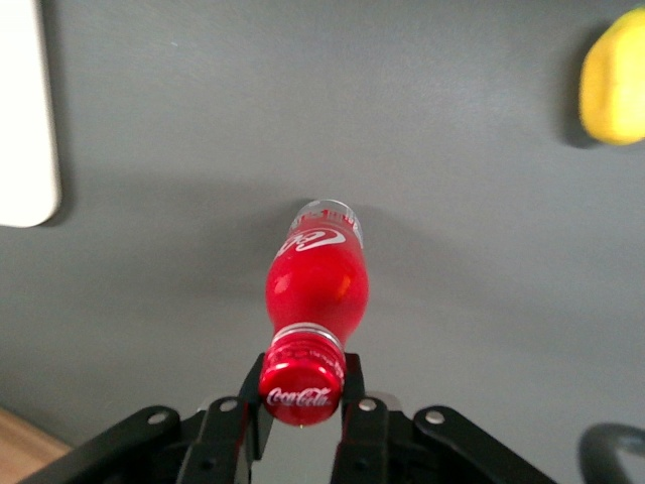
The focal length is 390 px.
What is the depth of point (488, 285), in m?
0.343
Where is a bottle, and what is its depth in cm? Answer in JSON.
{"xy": [316, 279], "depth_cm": 16.1}
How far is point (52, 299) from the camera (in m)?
0.368
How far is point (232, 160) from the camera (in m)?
0.321
